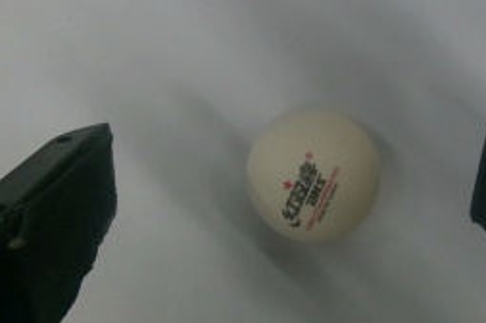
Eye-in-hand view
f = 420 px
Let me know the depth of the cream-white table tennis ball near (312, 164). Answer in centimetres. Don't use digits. Eleven centimetres.
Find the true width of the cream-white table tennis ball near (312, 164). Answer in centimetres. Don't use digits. Four centimetres.
